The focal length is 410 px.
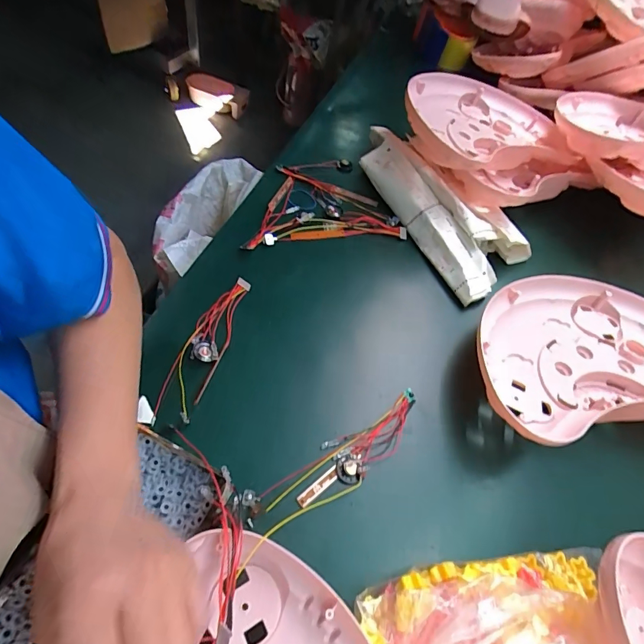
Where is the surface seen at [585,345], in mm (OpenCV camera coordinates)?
(332, 30, 515)

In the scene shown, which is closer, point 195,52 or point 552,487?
point 552,487

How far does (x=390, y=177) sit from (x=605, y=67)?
48.4 cm

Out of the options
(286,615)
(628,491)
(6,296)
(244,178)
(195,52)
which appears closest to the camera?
(6,296)

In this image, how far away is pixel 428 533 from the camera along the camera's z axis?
549 millimetres

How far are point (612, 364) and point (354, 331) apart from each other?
0.321 meters

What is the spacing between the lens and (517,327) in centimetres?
52.0

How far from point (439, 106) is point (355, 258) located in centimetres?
34.5

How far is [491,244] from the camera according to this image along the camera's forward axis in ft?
1.974

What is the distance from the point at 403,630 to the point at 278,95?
211.7 centimetres

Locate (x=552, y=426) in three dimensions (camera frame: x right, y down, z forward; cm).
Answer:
(23.6, 10.7, 41.8)

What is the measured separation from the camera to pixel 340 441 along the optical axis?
0.432 metres

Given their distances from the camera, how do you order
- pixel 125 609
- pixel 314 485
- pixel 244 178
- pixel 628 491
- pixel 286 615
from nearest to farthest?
1. pixel 125 609
2. pixel 286 615
3. pixel 314 485
4. pixel 628 491
5. pixel 244 178

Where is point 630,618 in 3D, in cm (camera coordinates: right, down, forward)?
(23.4, 22.6, 31.0)

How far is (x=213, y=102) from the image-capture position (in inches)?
77.44

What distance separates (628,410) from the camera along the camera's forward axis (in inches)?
17.15

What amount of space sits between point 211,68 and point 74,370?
272.1 centimetres

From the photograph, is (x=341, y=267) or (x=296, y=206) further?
(x=296, y=206)

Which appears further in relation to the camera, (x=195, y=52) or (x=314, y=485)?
(x=195, y=52)

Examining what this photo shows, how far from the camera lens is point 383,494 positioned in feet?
1.844

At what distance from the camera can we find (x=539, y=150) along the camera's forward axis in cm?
63.3

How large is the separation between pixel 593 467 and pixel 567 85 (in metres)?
0.740

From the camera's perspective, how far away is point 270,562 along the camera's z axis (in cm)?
32.5
